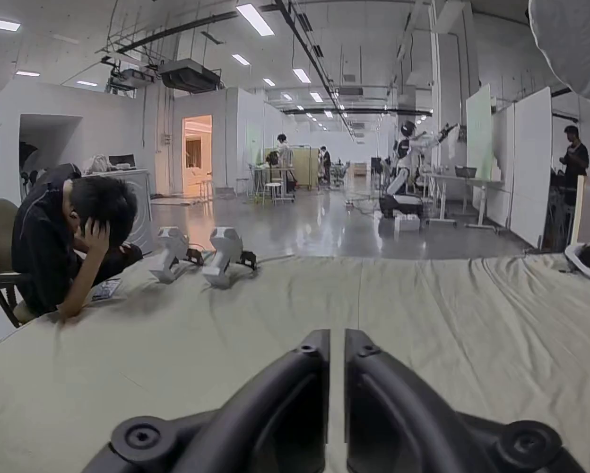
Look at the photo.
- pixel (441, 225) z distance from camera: 3.53m.
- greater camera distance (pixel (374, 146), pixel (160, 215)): Pixel (374, 146).
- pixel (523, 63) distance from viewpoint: 4.19m.
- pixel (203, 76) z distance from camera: 5.85m.
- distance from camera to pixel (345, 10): 4.82m.
